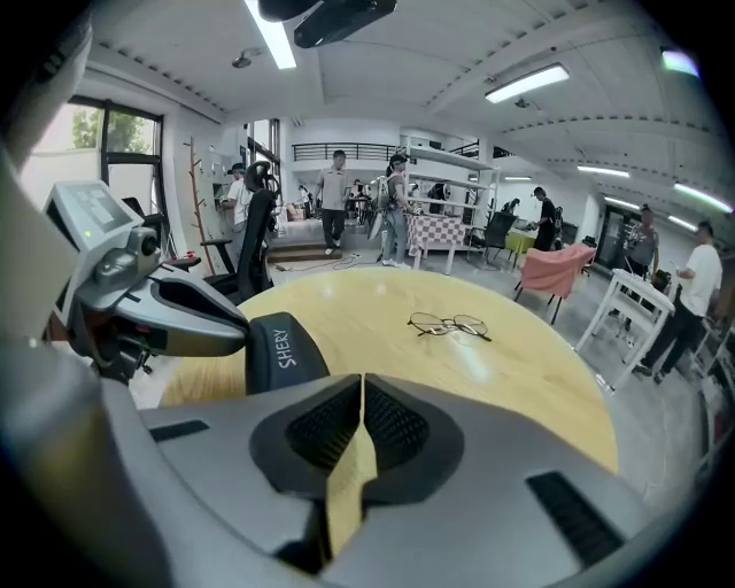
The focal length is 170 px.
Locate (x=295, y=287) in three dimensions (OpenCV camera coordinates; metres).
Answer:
(-0.142, -0.001, 0.338)

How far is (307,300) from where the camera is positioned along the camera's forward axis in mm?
307

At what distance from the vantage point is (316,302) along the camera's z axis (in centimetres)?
30.3

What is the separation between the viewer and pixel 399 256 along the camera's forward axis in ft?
8.162

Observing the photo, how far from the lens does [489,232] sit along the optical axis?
230.3 cm

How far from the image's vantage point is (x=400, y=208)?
2.113 meters

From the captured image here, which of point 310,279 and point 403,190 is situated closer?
point 310,279

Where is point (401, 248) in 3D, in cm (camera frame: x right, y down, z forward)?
(52.3, -57.2, 242.2)

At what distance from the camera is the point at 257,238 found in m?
0.855

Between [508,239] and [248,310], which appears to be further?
[508,239]

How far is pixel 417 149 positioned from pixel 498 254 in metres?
3.072

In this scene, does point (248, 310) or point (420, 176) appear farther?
point (420, 176)

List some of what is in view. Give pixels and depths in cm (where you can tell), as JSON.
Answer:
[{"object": "pink armchair", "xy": [552, 268]}, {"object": "checked cloth", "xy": [439, 233], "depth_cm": 197.0}]

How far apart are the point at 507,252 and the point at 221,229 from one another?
20.354 ft

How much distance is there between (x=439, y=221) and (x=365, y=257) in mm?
1354

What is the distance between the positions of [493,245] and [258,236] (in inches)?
123.39

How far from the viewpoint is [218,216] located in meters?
2.012

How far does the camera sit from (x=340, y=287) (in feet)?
1.137
